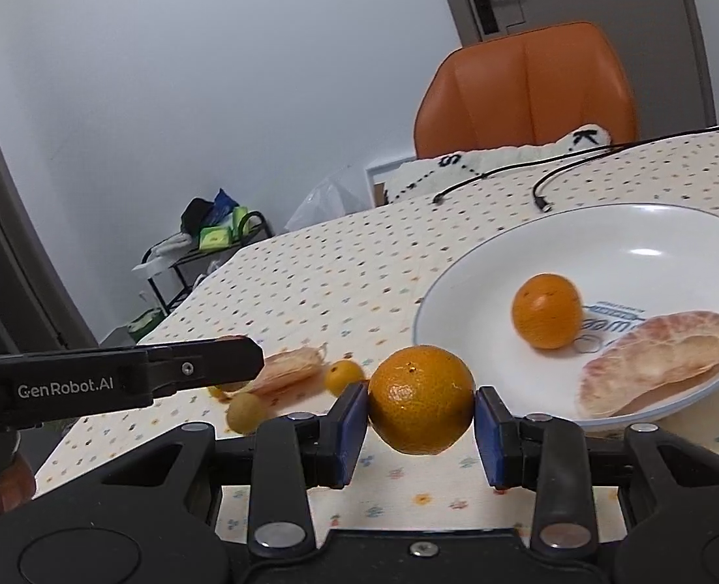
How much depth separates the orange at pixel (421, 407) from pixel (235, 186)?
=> 1.98 meters
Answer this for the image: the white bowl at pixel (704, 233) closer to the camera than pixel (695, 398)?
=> no
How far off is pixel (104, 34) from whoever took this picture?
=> 1.87 meters
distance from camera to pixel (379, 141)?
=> 1.85 meters
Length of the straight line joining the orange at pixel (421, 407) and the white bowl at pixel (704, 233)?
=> 0.24 meters
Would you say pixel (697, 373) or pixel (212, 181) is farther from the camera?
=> pixel (212, 181)
